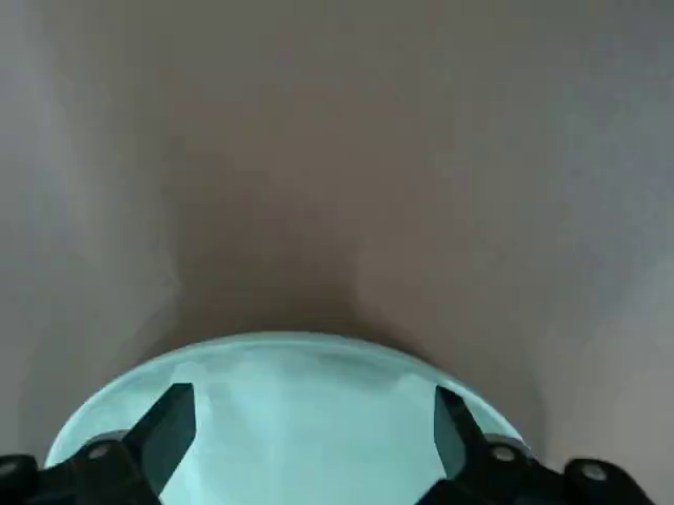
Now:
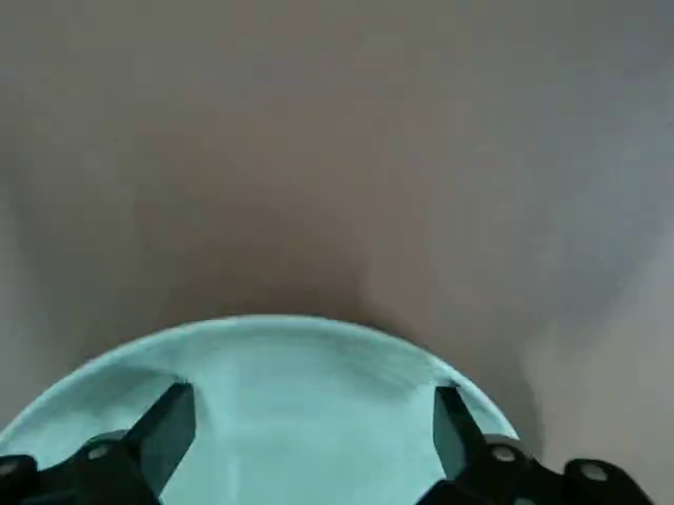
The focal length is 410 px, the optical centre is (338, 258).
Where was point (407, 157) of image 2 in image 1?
out of view
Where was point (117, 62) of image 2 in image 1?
out of view
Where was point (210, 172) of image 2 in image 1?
out of view
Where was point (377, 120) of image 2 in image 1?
out of view
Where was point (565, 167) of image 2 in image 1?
out of view
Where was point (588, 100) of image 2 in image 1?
out of view
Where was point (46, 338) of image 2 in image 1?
[199, 189]
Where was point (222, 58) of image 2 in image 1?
out of view
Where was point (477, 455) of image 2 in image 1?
on the gripper
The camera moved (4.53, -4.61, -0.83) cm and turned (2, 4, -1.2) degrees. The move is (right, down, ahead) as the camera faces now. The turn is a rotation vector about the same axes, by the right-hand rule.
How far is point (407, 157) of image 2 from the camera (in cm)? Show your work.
Match in image 1: out of view, so can't triangulate
Depth: about 12.0 cm
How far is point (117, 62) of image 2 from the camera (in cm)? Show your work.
Match in image 1: out of view, so can't triangulate
Depth: about 10.7 cm
